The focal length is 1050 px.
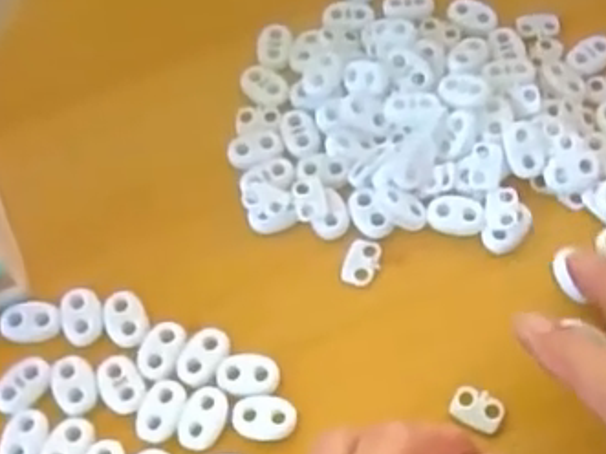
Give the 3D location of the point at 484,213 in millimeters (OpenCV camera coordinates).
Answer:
(70, -5, 398)

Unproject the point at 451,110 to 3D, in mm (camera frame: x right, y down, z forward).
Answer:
(59, -46, 412)

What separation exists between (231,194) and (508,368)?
0.128 metres

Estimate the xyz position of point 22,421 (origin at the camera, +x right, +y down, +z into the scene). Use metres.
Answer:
(-0.099, 0.069, 0.384)

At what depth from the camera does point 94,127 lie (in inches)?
17.31

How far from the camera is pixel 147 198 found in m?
0.423

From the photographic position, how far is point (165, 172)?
427mm

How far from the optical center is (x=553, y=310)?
38.6 centimetres

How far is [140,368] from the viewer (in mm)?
389

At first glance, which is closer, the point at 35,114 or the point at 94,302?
the point at 94,302

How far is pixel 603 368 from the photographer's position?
32.7cm

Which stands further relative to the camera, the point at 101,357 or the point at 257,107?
the point at 257,107

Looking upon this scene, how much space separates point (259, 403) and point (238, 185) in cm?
9.1

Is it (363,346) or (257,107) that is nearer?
(363,346)

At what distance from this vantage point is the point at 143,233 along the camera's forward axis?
416 millimetres

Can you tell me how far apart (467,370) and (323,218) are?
8.1 cm

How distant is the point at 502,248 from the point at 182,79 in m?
0.154

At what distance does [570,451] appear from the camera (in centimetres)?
35.7

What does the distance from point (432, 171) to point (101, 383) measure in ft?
0.481

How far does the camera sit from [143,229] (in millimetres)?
417

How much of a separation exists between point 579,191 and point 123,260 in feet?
0.586
